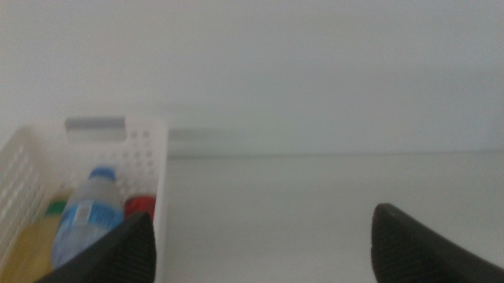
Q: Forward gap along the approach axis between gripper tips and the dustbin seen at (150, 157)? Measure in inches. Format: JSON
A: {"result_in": 14.0}
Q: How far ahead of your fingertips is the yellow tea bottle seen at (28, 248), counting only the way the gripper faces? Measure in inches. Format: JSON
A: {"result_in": 10.2}
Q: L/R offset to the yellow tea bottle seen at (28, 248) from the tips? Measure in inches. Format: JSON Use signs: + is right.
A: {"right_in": -10.8}
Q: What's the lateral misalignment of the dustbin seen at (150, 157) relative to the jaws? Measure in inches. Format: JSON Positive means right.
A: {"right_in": -5.7}
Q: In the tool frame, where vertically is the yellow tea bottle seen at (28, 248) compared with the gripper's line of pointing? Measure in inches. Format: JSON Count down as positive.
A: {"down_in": 8.0}
